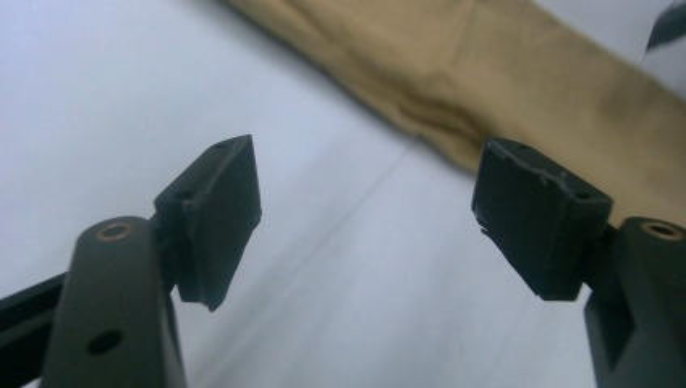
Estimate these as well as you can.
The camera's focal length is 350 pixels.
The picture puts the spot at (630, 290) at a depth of 65 mm.
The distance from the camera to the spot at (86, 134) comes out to 161 mm.
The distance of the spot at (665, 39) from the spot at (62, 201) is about 333 mm.
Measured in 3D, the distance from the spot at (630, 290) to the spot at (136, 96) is 204 mm.
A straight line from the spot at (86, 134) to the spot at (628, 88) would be 342 mm long.
